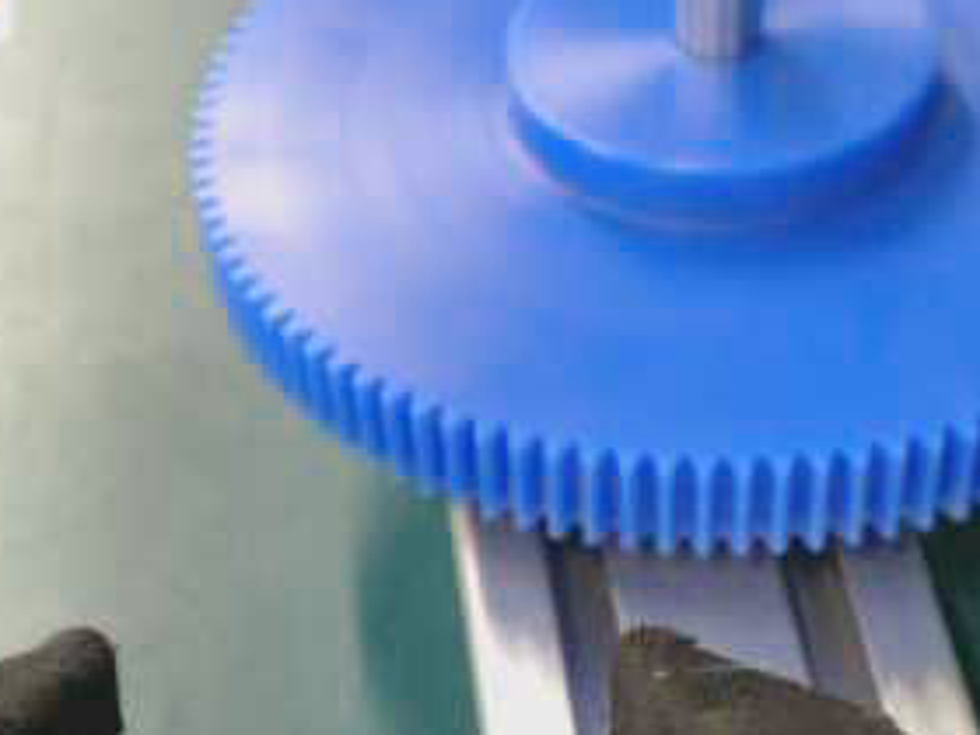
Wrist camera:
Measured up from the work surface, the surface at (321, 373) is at 2.0 inches.
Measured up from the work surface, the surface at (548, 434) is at 2.1 inches.
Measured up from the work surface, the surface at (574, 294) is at 2.1 inches.
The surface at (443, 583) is 0.0 inches above the work surface.
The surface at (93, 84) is 0.0 inches above the work surface.
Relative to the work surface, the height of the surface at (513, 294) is 2.1 inches.
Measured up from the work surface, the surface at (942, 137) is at 2.1 inches.
